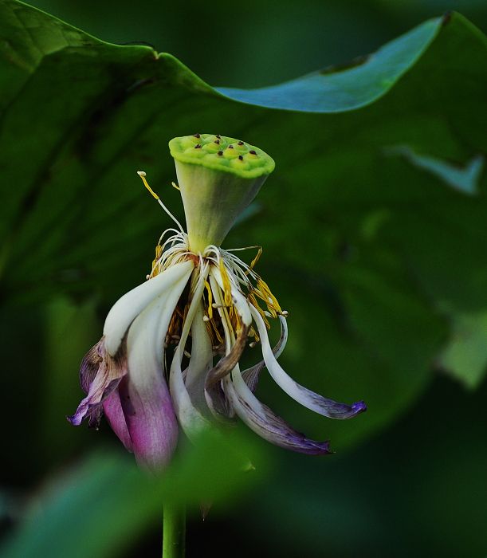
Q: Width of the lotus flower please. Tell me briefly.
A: 0.094 meters wide.
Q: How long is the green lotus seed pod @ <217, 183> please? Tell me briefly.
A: My estimate is 0.041 meters.
